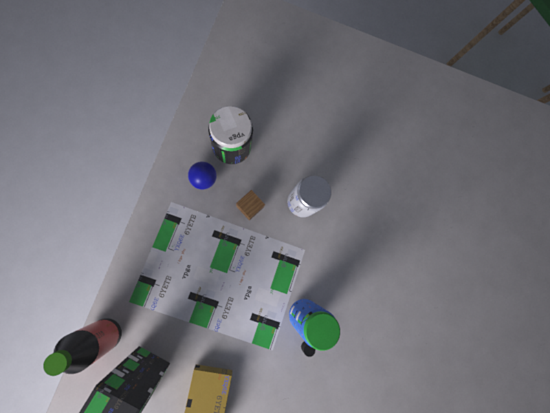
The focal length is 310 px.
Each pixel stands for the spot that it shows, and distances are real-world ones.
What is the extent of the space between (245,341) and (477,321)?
1.657 ft

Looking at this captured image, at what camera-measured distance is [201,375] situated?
22.13 inches

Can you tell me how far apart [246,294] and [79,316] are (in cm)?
91.6

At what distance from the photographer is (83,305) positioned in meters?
1.179

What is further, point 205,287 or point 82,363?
point 205,287

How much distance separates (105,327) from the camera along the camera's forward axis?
0.535m

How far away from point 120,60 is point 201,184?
43.45 inches

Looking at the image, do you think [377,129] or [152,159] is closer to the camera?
[377,129]

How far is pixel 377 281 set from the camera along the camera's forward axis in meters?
0.657

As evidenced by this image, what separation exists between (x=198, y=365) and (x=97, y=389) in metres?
0.211

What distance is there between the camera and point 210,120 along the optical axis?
556 millimetres

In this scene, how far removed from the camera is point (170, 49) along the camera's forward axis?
138.7cm

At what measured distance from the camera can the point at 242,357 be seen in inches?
23.67

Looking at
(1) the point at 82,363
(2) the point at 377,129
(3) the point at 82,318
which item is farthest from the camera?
(3) the point at 82,318

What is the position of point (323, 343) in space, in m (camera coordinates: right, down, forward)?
(0.076, 0.215, 0.480)

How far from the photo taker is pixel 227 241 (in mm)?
633

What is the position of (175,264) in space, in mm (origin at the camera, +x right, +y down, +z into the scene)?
(-199, 117, 614)
